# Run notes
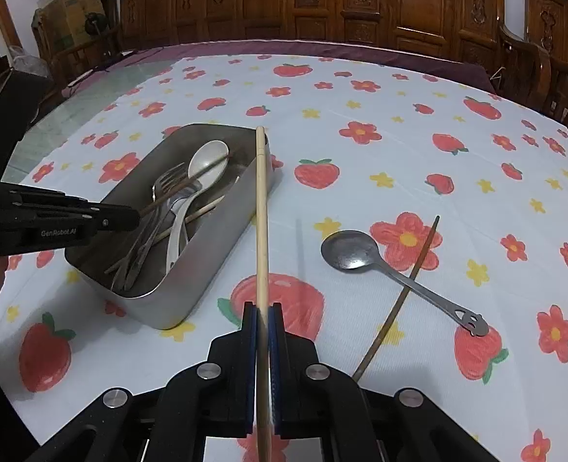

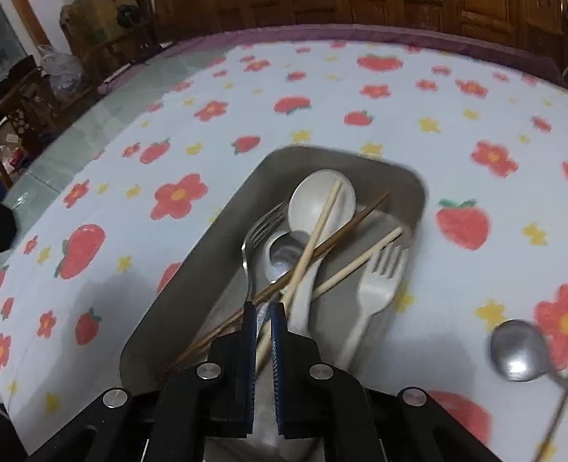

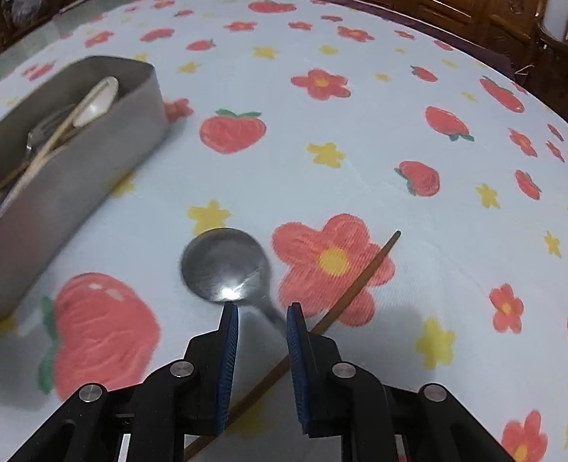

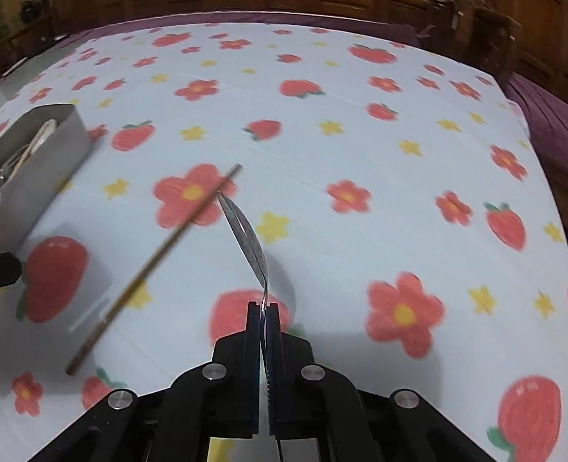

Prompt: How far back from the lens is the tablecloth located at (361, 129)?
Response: about 28 cm

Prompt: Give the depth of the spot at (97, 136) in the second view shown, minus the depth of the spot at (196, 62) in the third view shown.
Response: 23 cm

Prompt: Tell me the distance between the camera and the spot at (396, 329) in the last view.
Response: about 17 cm

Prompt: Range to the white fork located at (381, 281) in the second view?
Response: about 19 cm

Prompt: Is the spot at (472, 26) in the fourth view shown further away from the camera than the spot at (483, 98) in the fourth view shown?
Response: yes

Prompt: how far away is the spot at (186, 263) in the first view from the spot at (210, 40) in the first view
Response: about 153 cm

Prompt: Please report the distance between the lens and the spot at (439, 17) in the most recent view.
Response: about 62 cm

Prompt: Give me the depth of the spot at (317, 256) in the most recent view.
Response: about 20 cm

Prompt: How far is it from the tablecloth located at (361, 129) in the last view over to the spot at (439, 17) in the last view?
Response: about 73 cm

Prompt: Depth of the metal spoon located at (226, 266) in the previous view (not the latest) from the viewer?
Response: about 15 cm

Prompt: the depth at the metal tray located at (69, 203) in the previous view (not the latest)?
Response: about 15 cm

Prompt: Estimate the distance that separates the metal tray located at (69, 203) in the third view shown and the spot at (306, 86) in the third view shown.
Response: about 22 cm

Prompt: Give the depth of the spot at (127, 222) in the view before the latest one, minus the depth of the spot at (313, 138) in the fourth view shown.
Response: -10 cm

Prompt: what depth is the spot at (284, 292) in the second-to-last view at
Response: about 15 cm

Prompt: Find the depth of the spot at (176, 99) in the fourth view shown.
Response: about 32 cm

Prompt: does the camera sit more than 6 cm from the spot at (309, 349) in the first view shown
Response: yes

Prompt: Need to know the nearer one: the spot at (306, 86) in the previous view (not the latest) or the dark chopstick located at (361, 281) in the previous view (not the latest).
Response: the dark chopstick located at (361, 281) in the previous view (not the latest)

